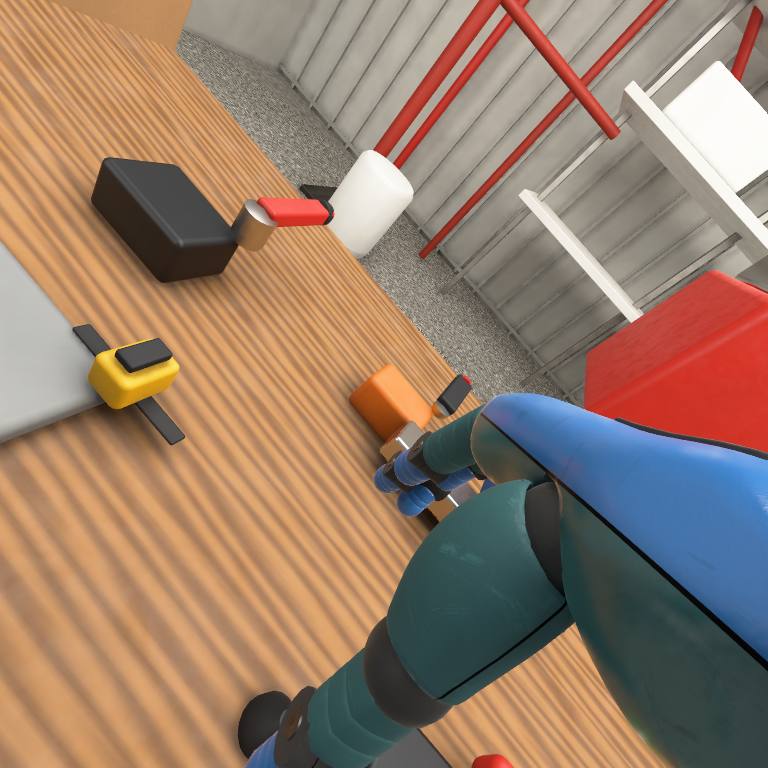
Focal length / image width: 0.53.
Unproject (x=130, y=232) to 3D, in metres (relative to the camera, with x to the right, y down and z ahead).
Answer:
(-0.258, -0.154, 0.425)

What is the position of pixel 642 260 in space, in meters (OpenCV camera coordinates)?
(1.863, -0.890, 3.015)

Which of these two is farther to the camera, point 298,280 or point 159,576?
point 298,280

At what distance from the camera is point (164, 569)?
0.959 ft

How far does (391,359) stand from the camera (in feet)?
2.15

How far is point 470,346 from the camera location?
2.88 m

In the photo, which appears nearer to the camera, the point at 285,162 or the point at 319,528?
the point at 319,528

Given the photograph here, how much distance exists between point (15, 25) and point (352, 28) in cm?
363.1

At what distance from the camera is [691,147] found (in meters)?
2.02

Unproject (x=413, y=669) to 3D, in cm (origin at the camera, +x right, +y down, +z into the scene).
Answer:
(0.6, 5.7, 8.4)

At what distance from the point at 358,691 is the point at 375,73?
412.1cm

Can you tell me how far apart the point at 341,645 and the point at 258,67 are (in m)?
4.22

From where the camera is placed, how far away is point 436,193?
3.45 meters

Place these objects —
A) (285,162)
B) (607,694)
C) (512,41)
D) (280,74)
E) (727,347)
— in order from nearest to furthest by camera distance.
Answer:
(607,694) → (727,347) → (285,162) → (512,41) → (280,74)

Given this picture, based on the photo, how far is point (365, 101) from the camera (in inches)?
135.41

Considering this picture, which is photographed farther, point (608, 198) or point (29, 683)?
point (608, 198)

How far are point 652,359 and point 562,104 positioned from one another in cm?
220.3

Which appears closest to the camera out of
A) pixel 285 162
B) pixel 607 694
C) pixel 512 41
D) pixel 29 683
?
pixel 29 683

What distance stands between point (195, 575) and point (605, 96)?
141.96 inches

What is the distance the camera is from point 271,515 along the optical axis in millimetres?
369

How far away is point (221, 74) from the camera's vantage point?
9.162 ft

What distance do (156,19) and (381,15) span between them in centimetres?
312.2

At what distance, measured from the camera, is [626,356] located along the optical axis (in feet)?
4.04
